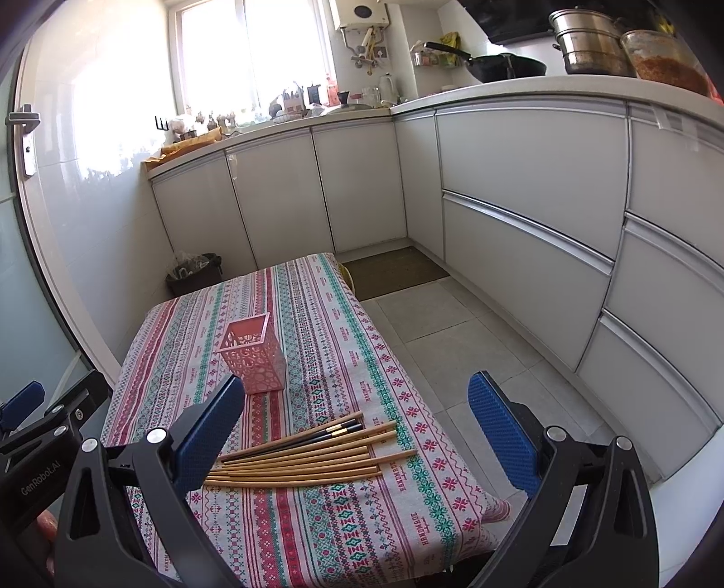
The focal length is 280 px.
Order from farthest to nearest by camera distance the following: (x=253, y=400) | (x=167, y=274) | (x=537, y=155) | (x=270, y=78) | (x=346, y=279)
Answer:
1. (x=270, y=78)
2. (x=167, y=274)
3. (x=346, y=279)
4. (x=537, y=155)
5. (x=253, y=400)

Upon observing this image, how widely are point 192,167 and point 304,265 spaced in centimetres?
82.6

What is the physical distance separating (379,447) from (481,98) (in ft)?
2.867

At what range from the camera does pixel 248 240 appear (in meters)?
1.277

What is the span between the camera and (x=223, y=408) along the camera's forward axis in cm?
8.9

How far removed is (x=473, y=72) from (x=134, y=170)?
1461mm

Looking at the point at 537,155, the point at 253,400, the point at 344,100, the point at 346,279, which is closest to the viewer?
the point at 253,400

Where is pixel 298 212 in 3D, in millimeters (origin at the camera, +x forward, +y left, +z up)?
(1288, 306, 397)

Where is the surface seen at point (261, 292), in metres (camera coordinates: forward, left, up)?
(0.701, 0.263, 0.005)

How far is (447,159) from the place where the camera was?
0.907m

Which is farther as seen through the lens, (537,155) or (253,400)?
(537,155)

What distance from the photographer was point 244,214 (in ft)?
3.973

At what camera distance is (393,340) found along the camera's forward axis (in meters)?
0.956

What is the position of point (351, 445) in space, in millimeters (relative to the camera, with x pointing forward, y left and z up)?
(313, 12, -189)

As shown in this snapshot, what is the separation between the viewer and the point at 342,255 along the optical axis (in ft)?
4.833

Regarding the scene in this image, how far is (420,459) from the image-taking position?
284 millimetres

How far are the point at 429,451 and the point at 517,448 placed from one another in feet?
0.864

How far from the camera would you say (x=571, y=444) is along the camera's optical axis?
56 mm

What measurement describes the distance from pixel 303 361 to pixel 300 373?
0.028m

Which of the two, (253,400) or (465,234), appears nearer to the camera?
(253,400)

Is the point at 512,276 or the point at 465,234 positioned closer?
the point at 512,276

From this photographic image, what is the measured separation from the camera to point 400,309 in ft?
3.608

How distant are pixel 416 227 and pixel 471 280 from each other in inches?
18.84
